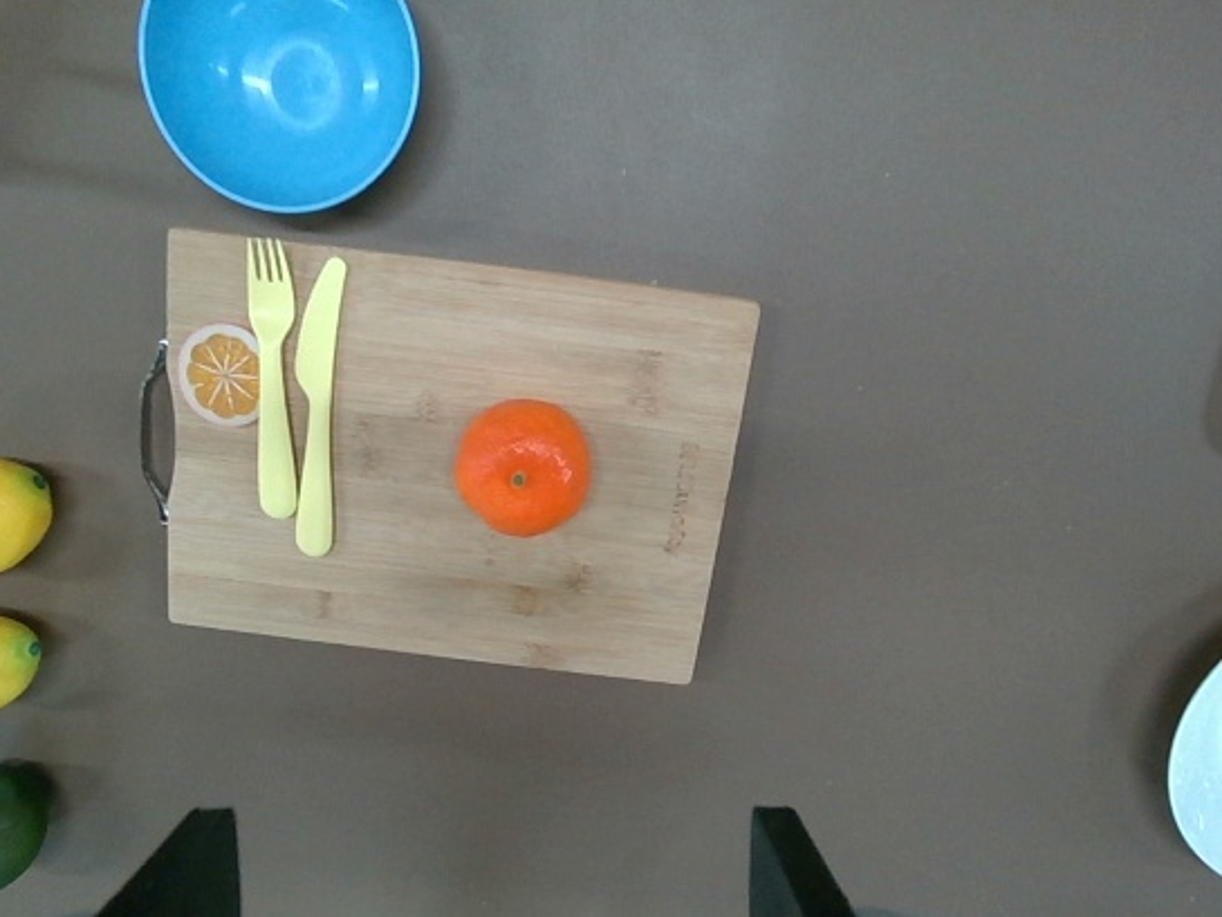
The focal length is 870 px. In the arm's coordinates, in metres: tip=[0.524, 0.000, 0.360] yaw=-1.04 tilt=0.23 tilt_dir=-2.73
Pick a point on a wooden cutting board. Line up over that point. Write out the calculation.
Wooden cutting board: pixel (602, 595)
Spot straight below the gripper: (546, 438)
Error right in the image ≈ 0.030 m
Error up in the image ≈ -0.113 m
Image right, in the arm's axes = (cos(yaw), sin(yaw)) = (cos(-1.04), sin(-1.04)) = (0.506, -0.862)
Image up, in the arm's axes = (-sin(yaw), cos(yaw)) = (0.862, 0.506)
Move = error right × image right + error up × image up = 0.030 × (0.506, -0.862) + (-0.113) × (0.862, 0.506) = (-0.082, -0.083) m
New position = tip + move = (0.524, 0.000) + (-0.082, -0.083) = (0.442, -0.083) m
Length of the move = √((-0.082)² + (-0.083)²) = 0.117 m
Lined up already (within 0.02 m)? 0.117 ≥ 0.02, so no
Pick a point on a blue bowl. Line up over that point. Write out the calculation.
Blue bowl: pixel (279, 52)
Spot straight below the gripper: (546, 438)
Error right in the image ≈ -0.138 m
Error up in the image ≈ 0.194 m
Image right, in the arm's axes = (cos(yaw), sin(yaw)) = (cos(-1.04), sin(-1.04)) = (0.506, -0.862)
Image up, in the arm's axes = (-sin(yaw), cos(yaw)) = (0.862, 0.506)
Move = error right × image right + error up × image up = -0.138 × (0.506, -0.862) + 0.194 × (0.862, 0.506) = (0.097, 0.217) m
New position = tip + move = (0.524, 0.000) + (0.097, 0.217) = (0.621, 0.217) m
Length of the move = √(0.097² + 0.217²) = 0.238 m
Lined up already (within 0.02 m)? 0.238 ≥ 0.02, so no
